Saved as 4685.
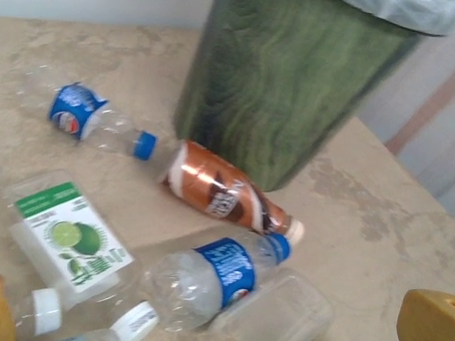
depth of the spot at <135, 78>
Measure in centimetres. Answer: roughly 54.0 cm
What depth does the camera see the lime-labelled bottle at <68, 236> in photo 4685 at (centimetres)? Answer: roughly 29.6 cm
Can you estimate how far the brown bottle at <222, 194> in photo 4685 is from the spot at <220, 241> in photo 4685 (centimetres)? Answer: roughly 6.0 cm
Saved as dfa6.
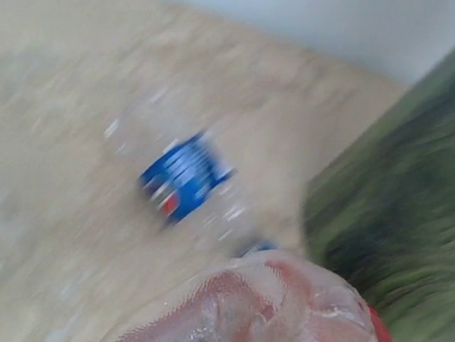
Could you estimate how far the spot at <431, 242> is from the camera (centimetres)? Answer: roughly 28.8 cm
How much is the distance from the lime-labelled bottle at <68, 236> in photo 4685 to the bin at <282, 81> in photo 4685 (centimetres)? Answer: roughly 23.2 cm
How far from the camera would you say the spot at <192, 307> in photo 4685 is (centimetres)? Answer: roughly 29.9 cm
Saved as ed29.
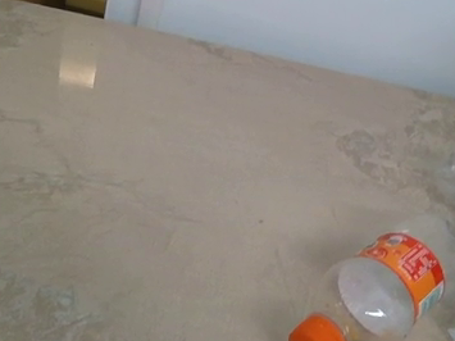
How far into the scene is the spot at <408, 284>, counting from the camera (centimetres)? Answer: roughly 31.8 cm
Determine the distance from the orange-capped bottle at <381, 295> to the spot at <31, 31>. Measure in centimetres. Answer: roughly 40.9 cm
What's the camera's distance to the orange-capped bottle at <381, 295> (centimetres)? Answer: roughly 31.6 cm
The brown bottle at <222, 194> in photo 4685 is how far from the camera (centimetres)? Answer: roughly 39.1 cm
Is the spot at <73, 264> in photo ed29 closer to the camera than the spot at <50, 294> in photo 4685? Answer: no
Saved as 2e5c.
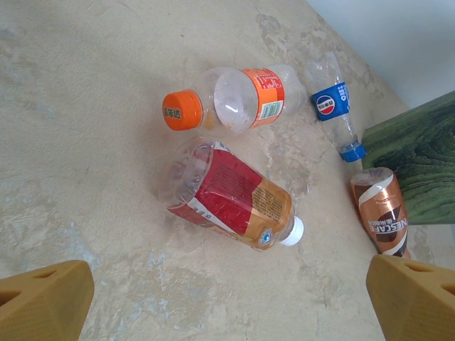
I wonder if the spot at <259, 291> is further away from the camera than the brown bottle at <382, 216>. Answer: no
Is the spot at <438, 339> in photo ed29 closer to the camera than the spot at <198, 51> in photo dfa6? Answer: yes
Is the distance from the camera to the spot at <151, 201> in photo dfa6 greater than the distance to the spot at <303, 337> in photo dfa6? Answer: yes
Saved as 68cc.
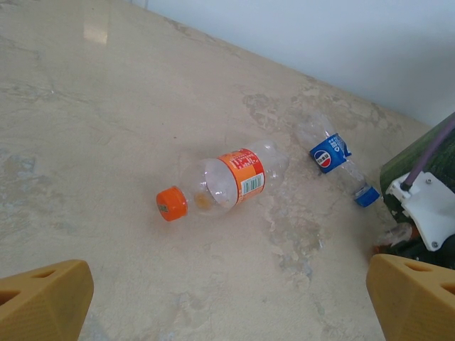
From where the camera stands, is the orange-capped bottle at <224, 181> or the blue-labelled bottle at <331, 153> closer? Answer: the orange-capped bottle
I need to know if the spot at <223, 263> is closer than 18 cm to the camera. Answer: no
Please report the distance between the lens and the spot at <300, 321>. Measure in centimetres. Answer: roughly 29.0 cm
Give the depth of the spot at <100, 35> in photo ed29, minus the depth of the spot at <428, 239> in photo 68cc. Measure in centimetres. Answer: 24.8 cm
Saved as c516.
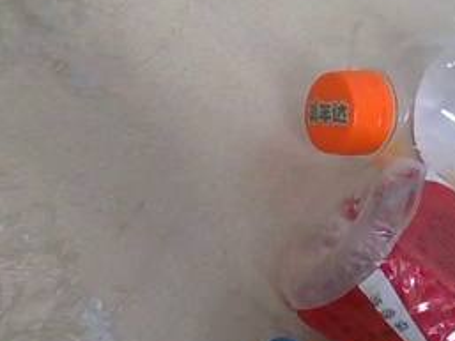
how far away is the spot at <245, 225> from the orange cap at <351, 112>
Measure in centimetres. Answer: roughly 5.5 cm
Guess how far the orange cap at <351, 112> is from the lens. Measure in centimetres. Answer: roughly 24.2 cm
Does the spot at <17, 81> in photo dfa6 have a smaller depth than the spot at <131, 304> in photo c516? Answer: no
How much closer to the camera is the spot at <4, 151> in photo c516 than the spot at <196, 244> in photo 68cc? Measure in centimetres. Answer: 7.2 cm
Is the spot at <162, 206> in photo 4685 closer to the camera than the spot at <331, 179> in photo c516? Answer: no
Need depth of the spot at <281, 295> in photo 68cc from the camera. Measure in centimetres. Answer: roughly 29.8 cm
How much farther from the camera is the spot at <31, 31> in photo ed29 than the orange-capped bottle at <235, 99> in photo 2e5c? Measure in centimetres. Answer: 26.6 cm
